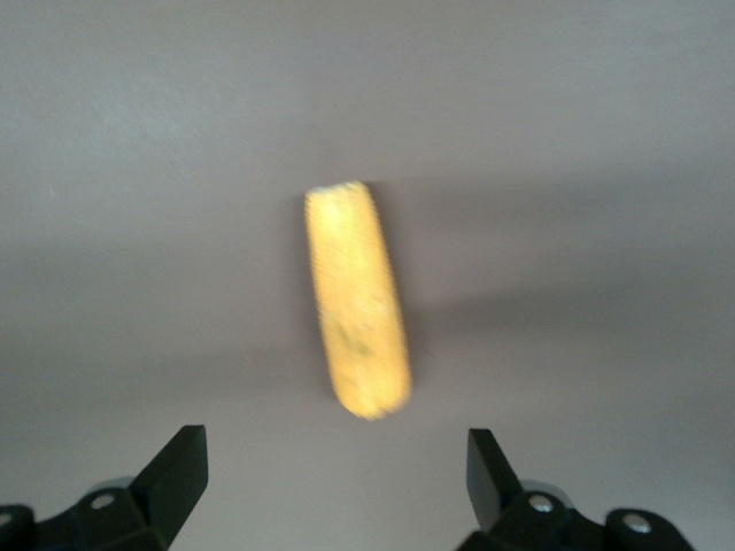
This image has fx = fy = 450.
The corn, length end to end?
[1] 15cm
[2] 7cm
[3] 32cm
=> [1]
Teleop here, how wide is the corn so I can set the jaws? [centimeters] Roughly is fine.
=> 5cm
